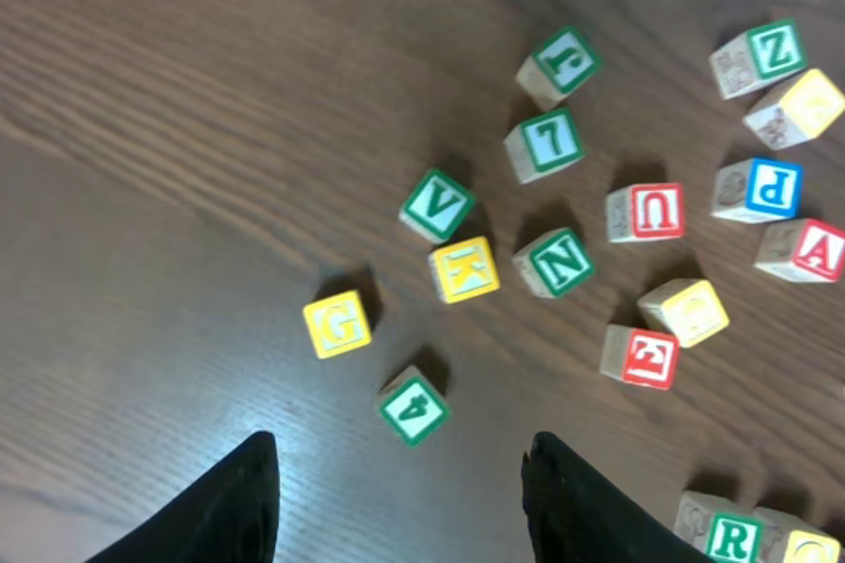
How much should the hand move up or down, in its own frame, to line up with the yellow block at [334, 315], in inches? It's 2.5in down.
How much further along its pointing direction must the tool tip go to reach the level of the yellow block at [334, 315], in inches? About 6.6in, forward only.
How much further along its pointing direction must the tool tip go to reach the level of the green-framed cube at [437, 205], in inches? About 7.7in, forward only.
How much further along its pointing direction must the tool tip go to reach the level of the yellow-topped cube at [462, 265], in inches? About 7.2in, forward only.
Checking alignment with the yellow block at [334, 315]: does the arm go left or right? My answer: left.
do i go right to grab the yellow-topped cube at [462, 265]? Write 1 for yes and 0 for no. 1
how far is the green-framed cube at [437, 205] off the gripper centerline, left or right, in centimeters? That's 2.2cm right.
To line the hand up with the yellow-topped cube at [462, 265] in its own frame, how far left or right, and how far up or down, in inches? It's 1.4in right and 1.6in down.
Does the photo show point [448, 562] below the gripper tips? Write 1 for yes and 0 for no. 1.
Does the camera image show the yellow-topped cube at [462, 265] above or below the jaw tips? The yellow-topped cube at [462, 265] appears above the jaw tips in the camera image.
